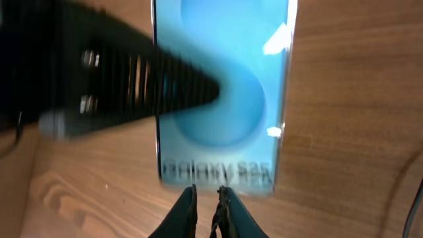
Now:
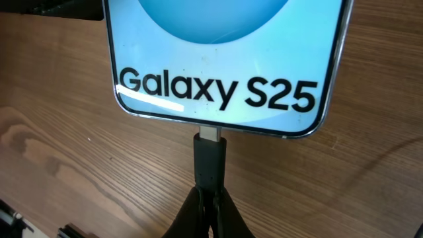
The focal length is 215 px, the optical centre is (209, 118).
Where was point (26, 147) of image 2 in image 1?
[60, 204]
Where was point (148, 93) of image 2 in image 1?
moved
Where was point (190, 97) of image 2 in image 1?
moved
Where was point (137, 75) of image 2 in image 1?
moved
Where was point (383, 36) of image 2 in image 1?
[324, 40]
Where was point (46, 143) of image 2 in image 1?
[75, 197]
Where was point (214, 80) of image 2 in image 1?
moved
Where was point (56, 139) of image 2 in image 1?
[82, 192]
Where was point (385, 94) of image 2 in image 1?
[342, 87]
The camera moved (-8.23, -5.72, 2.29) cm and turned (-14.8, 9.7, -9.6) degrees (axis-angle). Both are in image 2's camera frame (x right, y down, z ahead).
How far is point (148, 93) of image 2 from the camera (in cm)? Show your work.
Same point in image 1: it moved, so can't triangulate
Depth ≈ 7.3 cm
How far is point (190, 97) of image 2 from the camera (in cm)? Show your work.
Same point in image 1: it moved, so can't triangulate
Depth ≈ 7.0 cm
